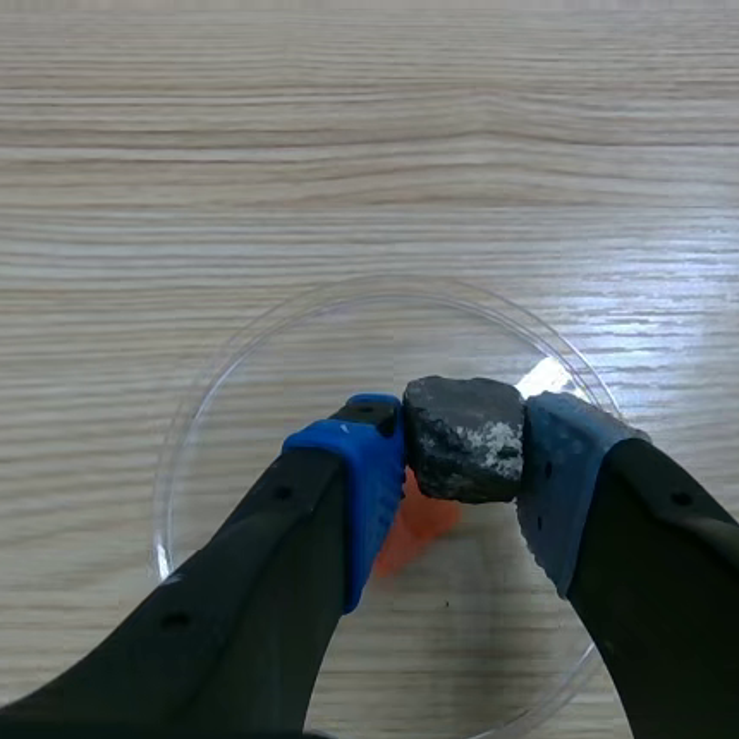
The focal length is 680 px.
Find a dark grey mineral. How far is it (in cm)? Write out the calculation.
Position in the image: (463, 439)
Endpoints: (460, 502), (464, 380)
Span in pixels = sqrt((464 - 460)^2 + (502 - 380)^2) = 122 px
Real span: about 2.4 cm
Distance from the camera = focal length * real span / span in pixels = 680 * 2.4 / 122 = 13.4 cm
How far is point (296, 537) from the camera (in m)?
0.09
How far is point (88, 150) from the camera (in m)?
0.15
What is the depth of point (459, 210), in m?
0.15
